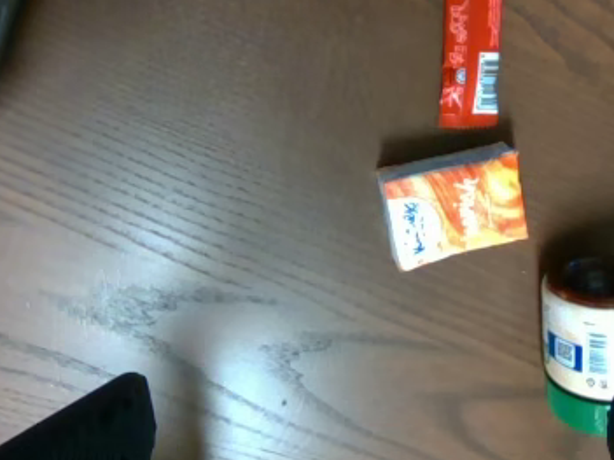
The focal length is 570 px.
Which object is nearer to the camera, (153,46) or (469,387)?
(153,46)

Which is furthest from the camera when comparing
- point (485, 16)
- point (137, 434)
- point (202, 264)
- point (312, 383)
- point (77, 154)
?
point (312, 383)

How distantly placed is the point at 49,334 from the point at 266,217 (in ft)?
0.446

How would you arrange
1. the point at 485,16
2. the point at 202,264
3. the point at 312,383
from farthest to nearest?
the point at 312,383, the point at 202,264, the point at 485,16

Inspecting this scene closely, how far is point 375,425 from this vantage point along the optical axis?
0.365m

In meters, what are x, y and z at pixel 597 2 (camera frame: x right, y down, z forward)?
(0.158, -0.124, 0.288)

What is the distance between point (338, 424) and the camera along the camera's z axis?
0.363 metres

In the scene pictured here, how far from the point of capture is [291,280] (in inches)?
13.01

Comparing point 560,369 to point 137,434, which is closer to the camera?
point 137,434

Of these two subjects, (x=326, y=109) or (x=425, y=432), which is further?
(x=425, y=432)

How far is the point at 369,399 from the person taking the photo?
0.358m

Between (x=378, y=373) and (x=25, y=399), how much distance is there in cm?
20.3

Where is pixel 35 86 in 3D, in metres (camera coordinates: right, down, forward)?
(-0.131, -0.070, 0.291)

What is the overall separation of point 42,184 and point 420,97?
0.201 metres

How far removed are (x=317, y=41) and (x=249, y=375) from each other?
19.6cm

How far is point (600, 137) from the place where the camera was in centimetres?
31.1

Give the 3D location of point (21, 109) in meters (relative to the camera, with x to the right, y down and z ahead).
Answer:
(-0.139, -0.060, 0.295)

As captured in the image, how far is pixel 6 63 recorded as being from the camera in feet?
0.944

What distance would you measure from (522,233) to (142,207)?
8.00 inches

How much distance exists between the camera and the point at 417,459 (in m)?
0.375

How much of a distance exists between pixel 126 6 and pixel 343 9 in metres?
0.105

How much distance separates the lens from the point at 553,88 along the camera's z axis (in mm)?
301

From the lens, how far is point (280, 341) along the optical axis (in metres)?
0.342
